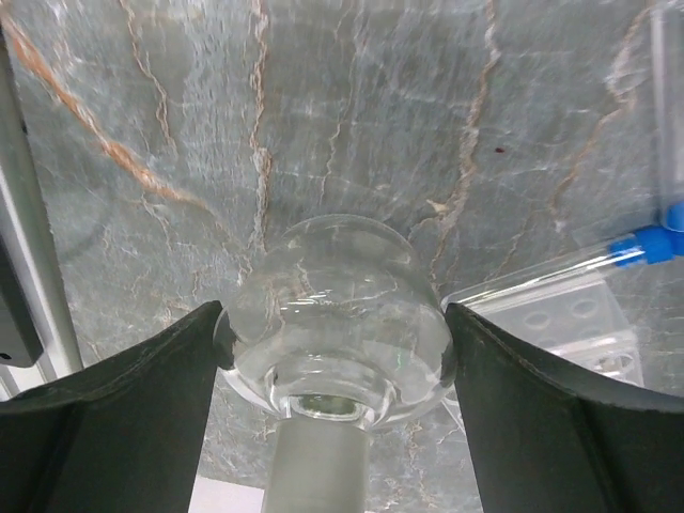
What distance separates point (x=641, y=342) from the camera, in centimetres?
19.1 cm
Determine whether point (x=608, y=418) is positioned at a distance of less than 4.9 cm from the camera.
no
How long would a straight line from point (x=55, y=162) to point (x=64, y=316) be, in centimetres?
10.0 cm
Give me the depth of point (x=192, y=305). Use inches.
8.0 in
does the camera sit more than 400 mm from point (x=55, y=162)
no
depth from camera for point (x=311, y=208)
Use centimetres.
15.9 cm
